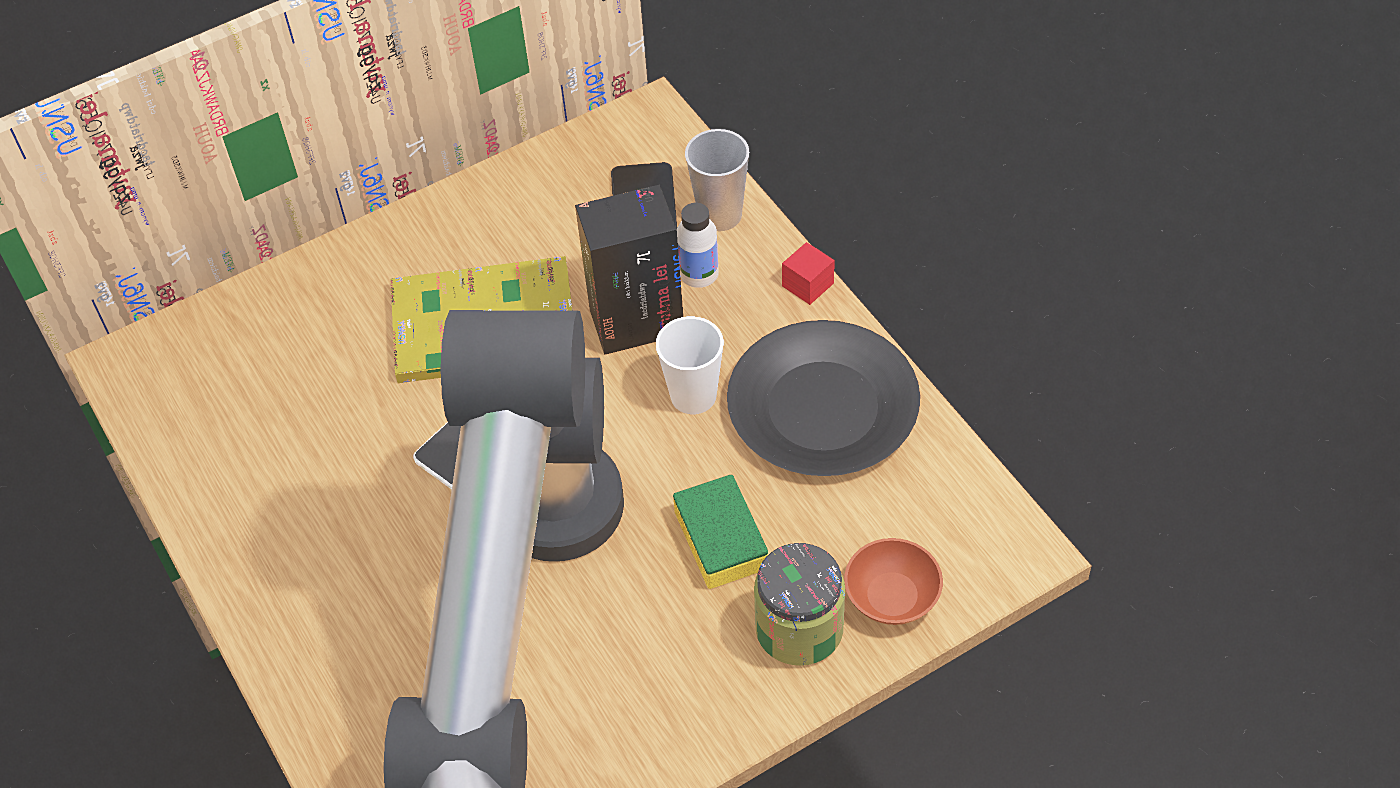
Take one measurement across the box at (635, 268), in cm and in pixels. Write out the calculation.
Physical size ≈ 9.7 cm
Edges: (585, 276), (678, 263)
Apparent size = √((678 - 585)² + (276 - 263)²) = 94 px
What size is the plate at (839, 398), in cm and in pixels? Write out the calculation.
Physical size ≈ 20.0 cm
Edges: (727, 398), (919, 398)
Apparent size = 919 - 727 = 192 px
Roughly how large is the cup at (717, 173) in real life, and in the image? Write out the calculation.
Physical size ≈ 11.3 cm
Edges: (717, 129), (717, 230)
Apparent size = 230 - 129 = 101 px
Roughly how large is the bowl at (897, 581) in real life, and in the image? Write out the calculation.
Physical size ≈ 9.5 cm
Edges: (844, 581), (942, 581)
Apparent size = 942 - 844 = 98 px
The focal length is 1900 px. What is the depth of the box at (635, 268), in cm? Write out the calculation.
Distance from the camera = focal length · physical size / apparent size = 1900 · 9.7 / 94 = 196.1 cm
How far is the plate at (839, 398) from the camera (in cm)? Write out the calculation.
Distance from the camera = focal length · physical size / apparent size = 1900 · 20.0 / 192 = 197.9 cm
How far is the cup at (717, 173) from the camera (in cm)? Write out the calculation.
Distance from the camera = focal length · physical size / apparent size = 1900 · 11.3 / 101 = 212.6 cm
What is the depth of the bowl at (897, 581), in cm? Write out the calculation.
Distance from the camera = focal length · physical size / apparent size = 1900 · 9.5 / 98 = 184.2 cm
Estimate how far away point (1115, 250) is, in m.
3.137
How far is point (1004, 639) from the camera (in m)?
2.719
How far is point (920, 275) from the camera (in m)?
3.123
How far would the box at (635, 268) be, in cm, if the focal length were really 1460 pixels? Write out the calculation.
Distance from the camera = focal length · physical size / apparent size = 1460 · 9.7 / 94 = 150.7 cm
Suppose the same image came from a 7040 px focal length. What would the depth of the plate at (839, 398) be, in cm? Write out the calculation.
Distance from the camera = focal length · physical size / apparent size = 7040 · 20.0 / 192 = 733.3 cm
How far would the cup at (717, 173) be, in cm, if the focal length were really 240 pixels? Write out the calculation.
Distance from the camera = focal length · physical size / apparent size = 240 · 11.3 / 101 = 26.9 cm
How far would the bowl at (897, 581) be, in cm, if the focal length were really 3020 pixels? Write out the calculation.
Distance from the camera = focal length · physical size / apparent size = 3020 · 9.5 / 98 = 292.8 cm
